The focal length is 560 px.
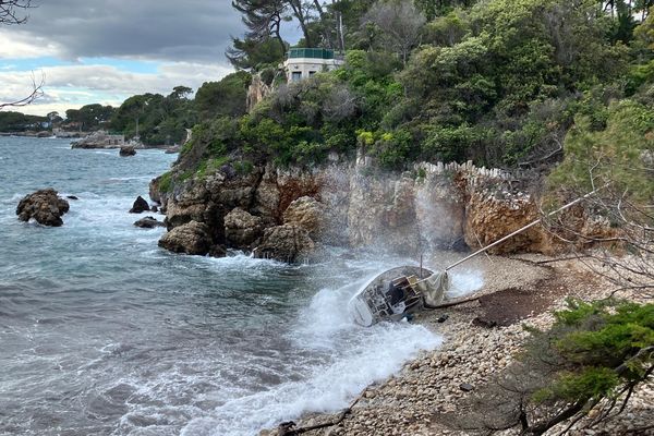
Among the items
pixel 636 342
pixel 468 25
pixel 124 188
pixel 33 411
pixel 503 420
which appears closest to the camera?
pixel 636 342

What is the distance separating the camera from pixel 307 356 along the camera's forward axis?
1655 cm

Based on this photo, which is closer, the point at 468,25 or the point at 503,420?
the point at 503,420

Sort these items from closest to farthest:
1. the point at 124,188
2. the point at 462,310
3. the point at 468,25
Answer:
the point at 462,310, the point at 468,25, the point at 124,188

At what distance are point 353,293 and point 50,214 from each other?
25381mm

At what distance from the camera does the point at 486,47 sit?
95.0 ft

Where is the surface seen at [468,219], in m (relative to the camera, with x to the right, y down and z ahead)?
(6.34, 0.07, 24.98)

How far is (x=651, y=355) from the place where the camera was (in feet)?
23.3

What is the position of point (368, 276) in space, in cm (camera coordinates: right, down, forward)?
(180, 250, 2381)

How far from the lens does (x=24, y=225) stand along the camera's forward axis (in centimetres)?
3684

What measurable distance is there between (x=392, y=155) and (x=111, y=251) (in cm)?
1582

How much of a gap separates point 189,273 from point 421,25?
22088 millimetres

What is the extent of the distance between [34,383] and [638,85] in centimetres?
2739

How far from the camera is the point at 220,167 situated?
32.8 m

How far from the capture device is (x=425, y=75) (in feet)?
95.1

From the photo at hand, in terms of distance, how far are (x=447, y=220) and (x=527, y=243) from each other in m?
3.89

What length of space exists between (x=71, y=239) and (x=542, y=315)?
27.0 m

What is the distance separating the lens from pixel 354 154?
30422 millimetres

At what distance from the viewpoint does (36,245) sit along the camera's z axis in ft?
102

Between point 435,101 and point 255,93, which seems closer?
point 435,101

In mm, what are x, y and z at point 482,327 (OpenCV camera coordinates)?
(4805, 3389, 17203)

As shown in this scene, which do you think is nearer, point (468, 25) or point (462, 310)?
point (462, 310)

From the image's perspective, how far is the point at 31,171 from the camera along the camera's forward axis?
234 ft
